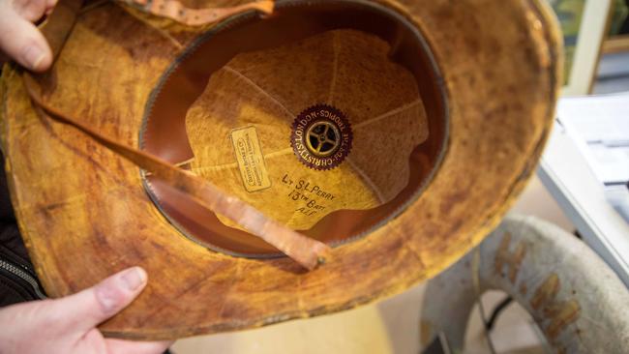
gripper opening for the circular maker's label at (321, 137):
4.7 centimeters
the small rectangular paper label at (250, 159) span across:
1.9 centimeters
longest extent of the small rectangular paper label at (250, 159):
4.7 centimeters
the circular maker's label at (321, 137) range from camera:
42.4 centimeters
